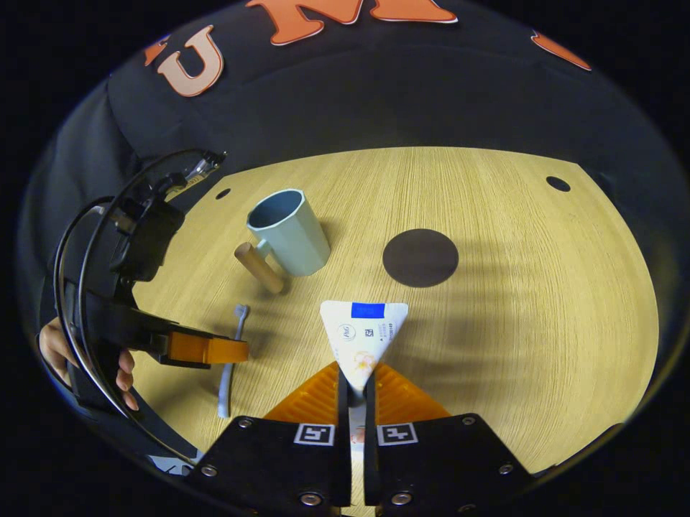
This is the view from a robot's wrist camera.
Operator: What is the Euclidean distance between the spot at pixel 545,291 and the spot at pixel 245,139 in inches? Leave out the unit.
Robot: 28.5
Operator: Which of the spot at pixel 545,291 and the spot at pixel 245,139 is at the front, depth-wise?
Robot: spot at pixel 545,291
Operator: Between the spot at pixel 304,352 and the spot at pixel 395,157, which is at greater depth?
Robot: spot at pixel 395,157
